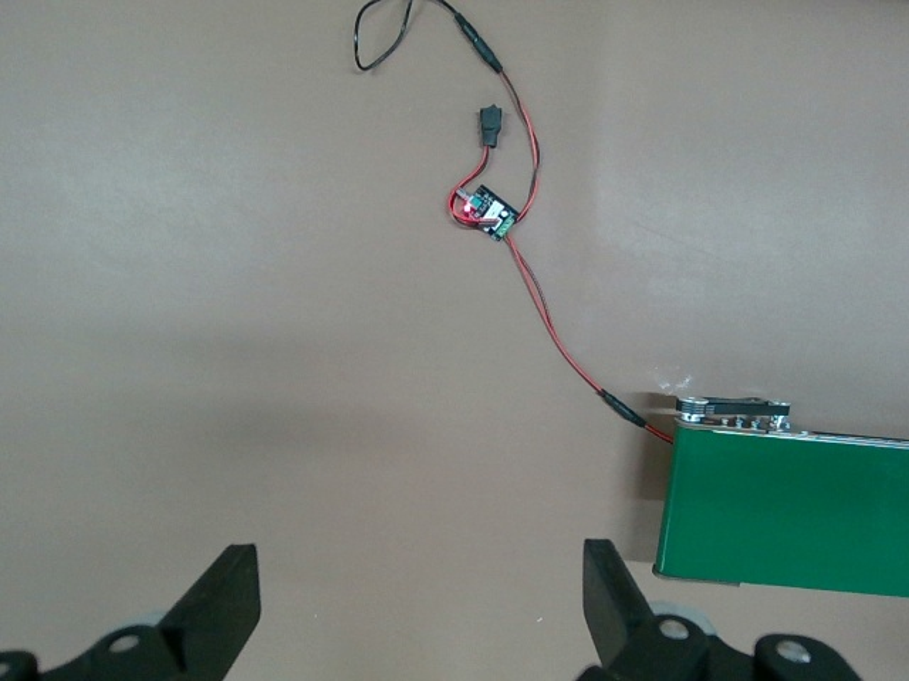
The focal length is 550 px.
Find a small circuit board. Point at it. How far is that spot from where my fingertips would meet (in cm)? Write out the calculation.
Where the fingertips would meet: pixel (424, 554), depth: about 16.4 cm
Small circuit board: pixel (487, 209), depth: about 54.7 cm
Ahead = object depth - fingertip depth = 54.7 - 16.4 = 38.3 cm
Right of the fingertips: about 3.9 cm
Down from the fingertips: about -19.9 cm
Distance = sqrt(ahead^2 + right^2 + down^2) = sqrt(38.3^2 + 3.9^2 + (-19.9)^2) = 43.3 cm
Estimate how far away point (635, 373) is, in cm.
57.9
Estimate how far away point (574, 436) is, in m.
0.59
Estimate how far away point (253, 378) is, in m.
0.58
